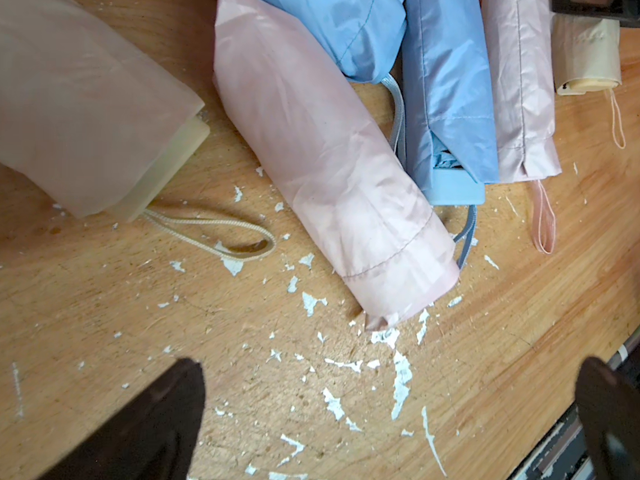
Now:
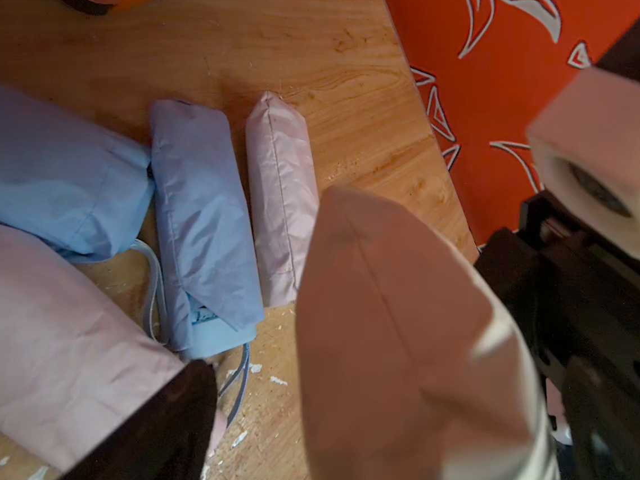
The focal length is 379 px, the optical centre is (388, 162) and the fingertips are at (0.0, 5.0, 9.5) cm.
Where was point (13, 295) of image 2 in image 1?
[312, 76]
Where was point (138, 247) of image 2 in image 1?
[388, 84]
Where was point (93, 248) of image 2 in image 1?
[356, 70]
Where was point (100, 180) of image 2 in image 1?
out of view
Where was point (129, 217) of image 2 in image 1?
[389, 43]
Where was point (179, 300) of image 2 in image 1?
[423, 139]
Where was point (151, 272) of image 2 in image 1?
[396, 113]
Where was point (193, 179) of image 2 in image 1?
[447, 15]
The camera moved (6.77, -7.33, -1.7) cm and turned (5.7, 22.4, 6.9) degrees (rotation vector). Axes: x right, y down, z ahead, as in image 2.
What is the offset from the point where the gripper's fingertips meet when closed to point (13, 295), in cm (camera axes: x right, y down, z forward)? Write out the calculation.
Match in image 1: (312, 76)
Lens distortion: small, but non-square pixels can throw off triangulation
Depth by eye ~ 18.2 cm
Right of the camera ~ -18.1 cm
Down from the camera ~ 6.0 cm
From the fingertips = (right, down, depth) - fingertips = (-18.1, 6.0, 18.2) - (0.0, 5.0, 9.5) = (-18.1, 1.0, 8.7) cm
Between the fingers? no
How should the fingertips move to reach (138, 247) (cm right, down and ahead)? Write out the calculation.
Match in image 1: (388, 84)
Lens distortion: small, but non-square pixels can throw off triangulation
Depth by eye ~ 25.9 cm
Right of the camera ~ -17.2 cm
Down from the camera ~ 5.5 cm
From the fingertips = (right, down, depth) - fingertips = (-17.2, 5.5, 25.9) - (0.0, 5.0, 9.5) = (-17.2, 0.5, 16.4) cm
Between the fingers? no
